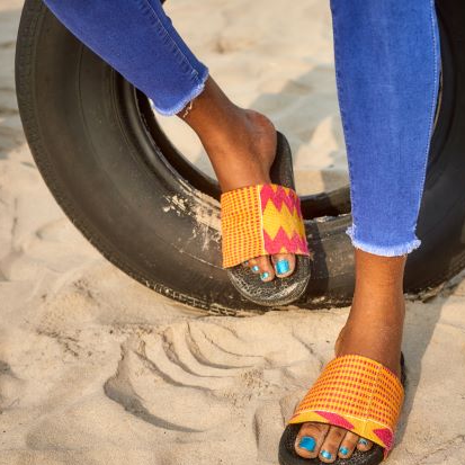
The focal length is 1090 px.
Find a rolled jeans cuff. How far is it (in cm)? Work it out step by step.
Location: (383, 247)
Edge pixels: (346, 233), (419, 247)
Span in pixels = sqrt((419 - 346)^2 + (247 - 233)^2) = 74 px
Real span ≈ 8.4 cm
Distance = focal length * real span / span in pixels = 1090 * 8.4 / 74 = 123.7 cm
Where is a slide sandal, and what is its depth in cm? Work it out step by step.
Location: (266, 233)
Edge pixels: (264, 305), (277, 132)
Span in pixels = sqrt((277 - 264)^2 + (305 - 132)^2) = 173 px
Real span ≈ 21.8 cm
Distance = focal length * real span / span in pixels = 1090 * 21.8 / 173 = 137.4 cm
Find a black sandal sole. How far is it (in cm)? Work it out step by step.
Location: (302, 262)
Edge pixels: (268, 305), (284, 136)
Span in pixels = sqrt((284 - 268)^2 + (305 - 136)^2) = 170 px
Real span ≈ 21.1 cm
Distance = focal length * real span / span in pixels = 1090 * 21.1 / 170 = 135.3 cm
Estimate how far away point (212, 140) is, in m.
1.370
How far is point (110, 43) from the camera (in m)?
1.232
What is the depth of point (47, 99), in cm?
145.2
